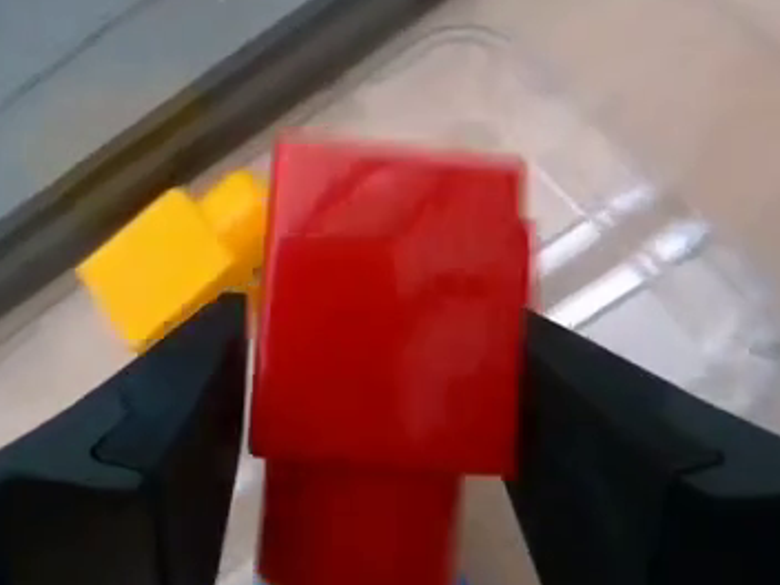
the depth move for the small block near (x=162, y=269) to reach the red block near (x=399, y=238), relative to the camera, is closer
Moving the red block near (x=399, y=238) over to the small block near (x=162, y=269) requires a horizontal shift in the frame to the left.
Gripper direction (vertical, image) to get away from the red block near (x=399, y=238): down.
